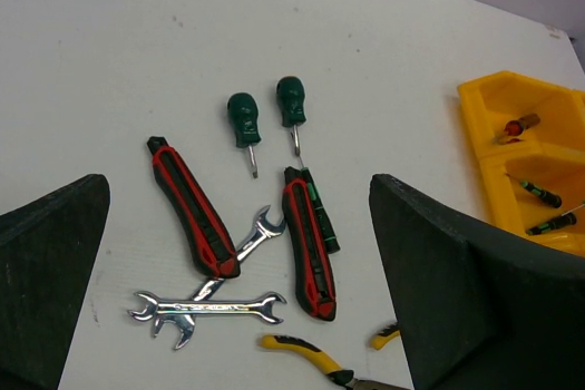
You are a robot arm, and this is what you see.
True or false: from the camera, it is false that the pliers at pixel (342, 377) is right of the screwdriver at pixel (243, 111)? false
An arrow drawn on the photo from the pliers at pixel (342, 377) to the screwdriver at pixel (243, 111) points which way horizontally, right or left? left
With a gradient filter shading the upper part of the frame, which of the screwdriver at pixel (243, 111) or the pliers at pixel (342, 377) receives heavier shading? the screwdriver
